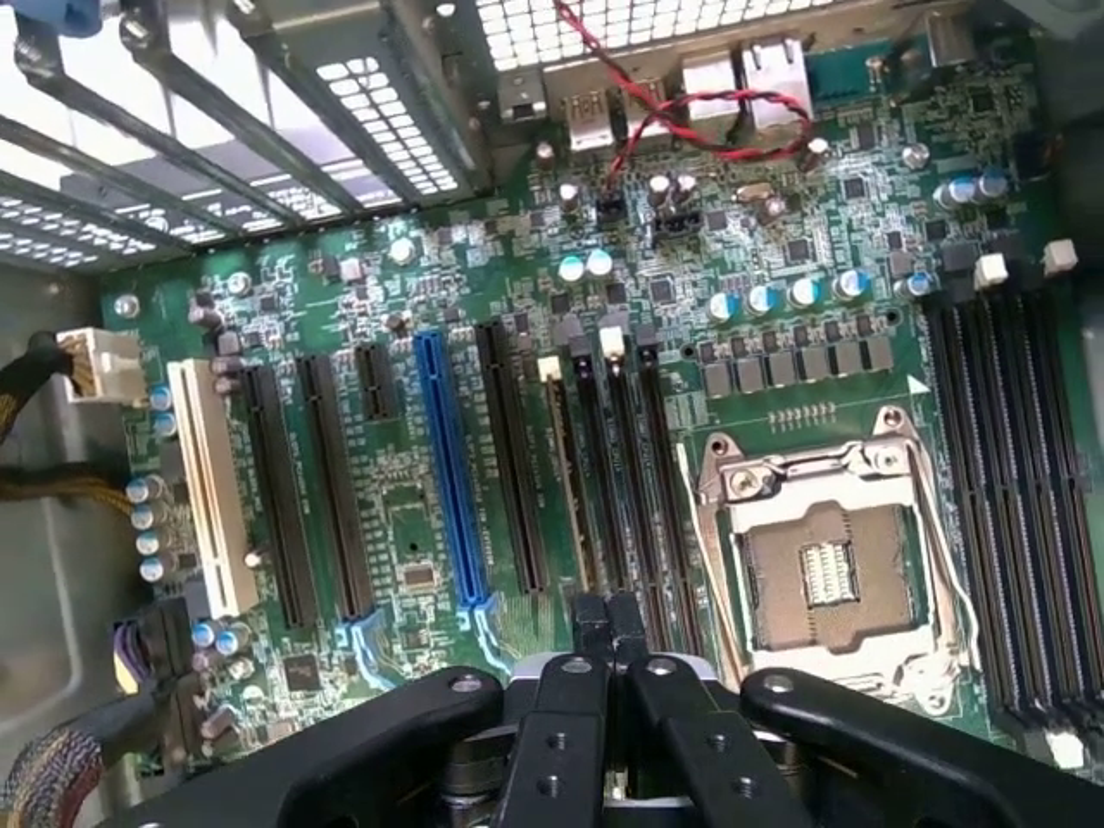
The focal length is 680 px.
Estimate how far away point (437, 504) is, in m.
0.23
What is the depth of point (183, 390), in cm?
22.0
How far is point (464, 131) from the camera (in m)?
0.19
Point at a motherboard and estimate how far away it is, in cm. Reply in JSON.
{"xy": [761, 397], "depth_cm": 22.2}
